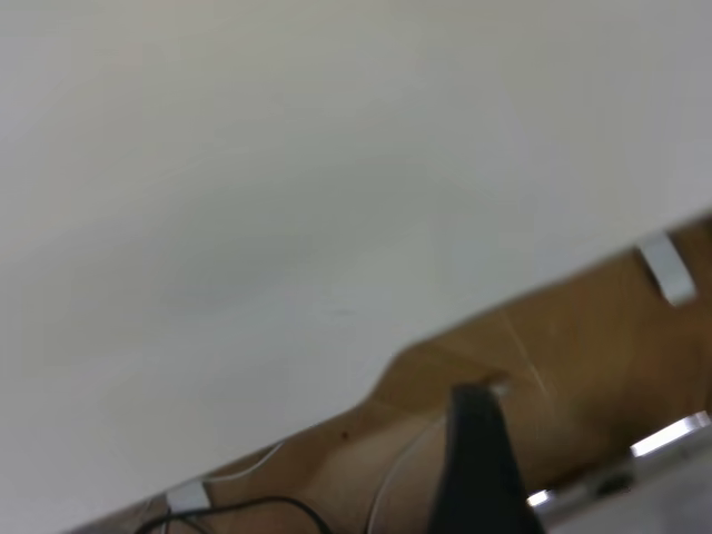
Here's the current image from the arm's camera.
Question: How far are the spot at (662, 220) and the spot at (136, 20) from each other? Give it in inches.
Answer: about 15.7 inches

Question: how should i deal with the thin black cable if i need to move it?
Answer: lift it gently and don't yank it, in case it's attached to something.

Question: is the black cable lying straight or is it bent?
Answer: it's bent into a curve.

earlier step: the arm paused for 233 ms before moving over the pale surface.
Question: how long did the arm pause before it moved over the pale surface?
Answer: it paused for 233 ms.

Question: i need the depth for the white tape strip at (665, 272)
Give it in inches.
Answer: about 18.2 inches

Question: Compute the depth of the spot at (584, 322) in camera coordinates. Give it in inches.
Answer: about 17.9 inches

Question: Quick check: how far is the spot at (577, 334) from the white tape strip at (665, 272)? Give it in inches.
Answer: about 2.9 inches

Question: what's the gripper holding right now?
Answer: nothing that can be seen

